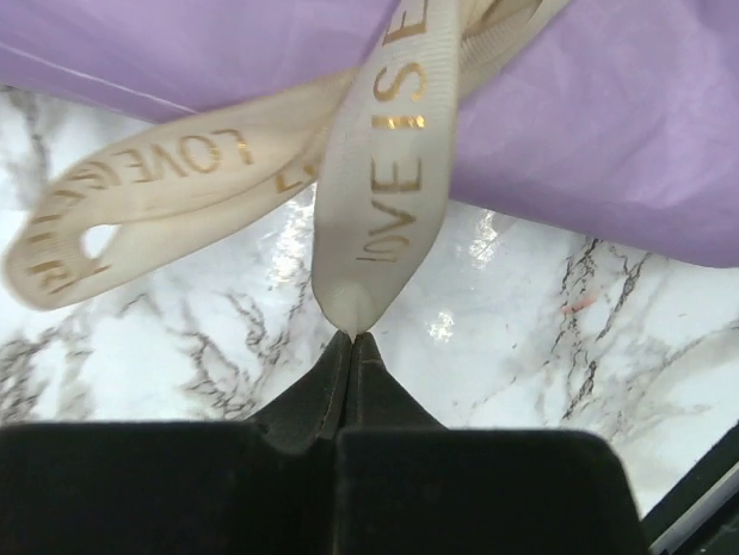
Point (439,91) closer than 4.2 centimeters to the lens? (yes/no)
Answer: No
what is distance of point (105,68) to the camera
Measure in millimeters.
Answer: 95 millimeters
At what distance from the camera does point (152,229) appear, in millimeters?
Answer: 115 millimeters
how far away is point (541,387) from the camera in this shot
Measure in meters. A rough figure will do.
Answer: 0.19 meters
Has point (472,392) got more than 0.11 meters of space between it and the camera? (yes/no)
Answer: Yes
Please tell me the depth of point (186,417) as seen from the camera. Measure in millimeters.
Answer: 213 millimeters
